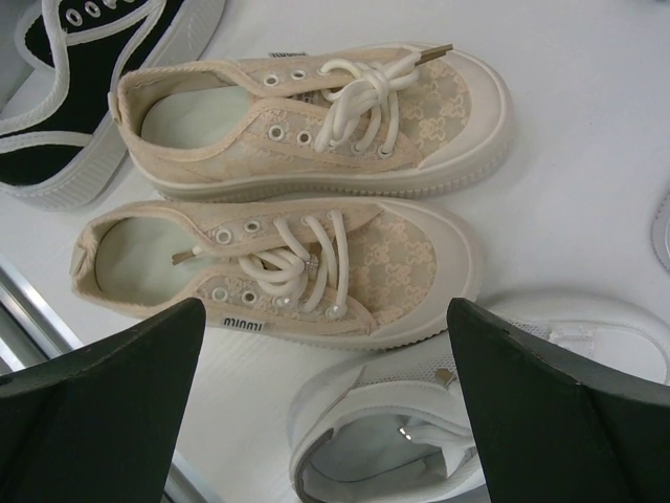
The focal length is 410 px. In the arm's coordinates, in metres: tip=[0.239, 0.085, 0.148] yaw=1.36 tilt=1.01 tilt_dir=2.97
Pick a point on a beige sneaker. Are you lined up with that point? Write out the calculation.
Beige sneaker: pixel (354, 272)
Where the gripper would land if it went straight down: (333, 311)
Offset right in the picture ≈ 0.012 m
Offset up in the picture ≈ 0.022 m
Picture right, in the arm's axes = (cos(yaw), sin(yaw)) = (cos(1.36), sin(1.36)) = (0.209, 0.978)
Picture up, in the arm's axes = (-sin(yaw), cos(yaw)) = (-0.978, 0.209)
Move = offset right × picture right + offset up × picture up = 0.012 × (0.209, 0.978) + 0.022 × (-0.978, 0.209) = (-0.019, 0.016) m
Target = tip + move = (0.239, 0.085) + (-0.019, 0.016) = (0.220, 0.101) m
Distance to move = √((-0.019)² + 0.016²) = 0.025 m
Lined up (within 0.02 m)? 0.025 ≥ 0.02, so no
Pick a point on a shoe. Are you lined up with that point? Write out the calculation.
Shoe: pixel (68, 49)
Where the gripper would land if it went straight down: (333, 311)
Offset right in the picture ≈ -0.153 m
Offset up in the picture ≈ 0.148 m
Picture right, in the arm's axes = (cos(yaw), sin(yaw)) = (cos(1.36), sin(1.36)) = (0.209, 0.978)
Picture up, in the arm's axes = (-sin(yaw), cos(yaw)) = (-0.978, 0.209)
Move = offset right × picture right + offset up × picture up = -0.153 × (0.209, 0.978) + 0.148 × (-0.978, 0.209) = (-0.177, -0.119) m
Target = tip + move = (0.239, 0.085) + (-0.177, -0.119) = (0.062, -0.034) m
Distance to move = √((-0.177)² + (-0.119)²) = 0.213 m
Lined up (within 0.02 m)? 0.213 ≥ 0.02, so no
